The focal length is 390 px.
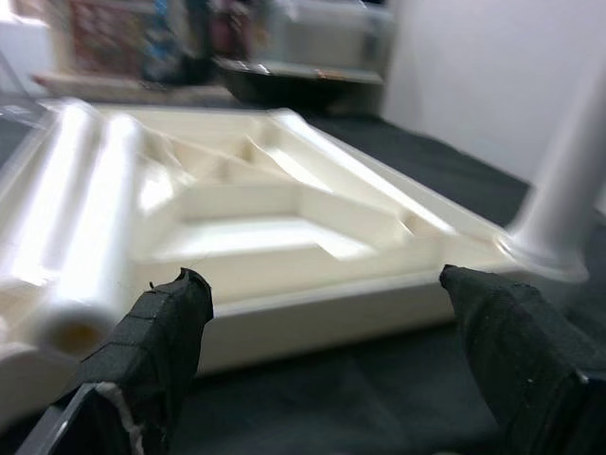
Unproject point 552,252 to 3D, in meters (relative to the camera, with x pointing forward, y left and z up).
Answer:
(0.245, -0.155, -0.015)

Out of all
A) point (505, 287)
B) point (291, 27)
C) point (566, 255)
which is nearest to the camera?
point (505, 287)

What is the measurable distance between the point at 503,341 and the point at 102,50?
3.817 ft

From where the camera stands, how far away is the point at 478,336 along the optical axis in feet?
0.29

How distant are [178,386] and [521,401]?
0.220ft

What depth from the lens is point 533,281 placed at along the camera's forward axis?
0.25 metres

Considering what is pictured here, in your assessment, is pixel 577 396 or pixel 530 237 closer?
pixel 577 396

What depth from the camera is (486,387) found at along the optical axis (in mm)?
84

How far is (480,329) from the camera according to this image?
8.7 cm

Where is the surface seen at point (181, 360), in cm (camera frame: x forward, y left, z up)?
(8.4, 2.7, -2.9)

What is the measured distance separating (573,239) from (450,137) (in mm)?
584

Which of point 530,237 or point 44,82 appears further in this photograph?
point 44,82

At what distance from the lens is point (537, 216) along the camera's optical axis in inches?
9.75

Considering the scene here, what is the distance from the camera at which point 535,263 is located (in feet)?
0.82

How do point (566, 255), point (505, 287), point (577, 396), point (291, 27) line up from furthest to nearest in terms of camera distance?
point (291, 27) > point (566, 255) > point (505, 287) > point (577, 396)

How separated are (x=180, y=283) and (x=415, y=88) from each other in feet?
2.79

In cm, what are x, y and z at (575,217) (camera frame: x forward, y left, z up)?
(23.6, -16.3, 0.7)

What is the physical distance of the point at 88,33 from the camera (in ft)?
3.14

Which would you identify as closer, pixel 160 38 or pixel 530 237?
pixel 530 237

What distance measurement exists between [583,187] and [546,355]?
21.0 centimetres

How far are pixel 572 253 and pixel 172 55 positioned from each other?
41.54 inches

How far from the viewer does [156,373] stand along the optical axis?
0.07 meters

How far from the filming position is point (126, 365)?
63mm
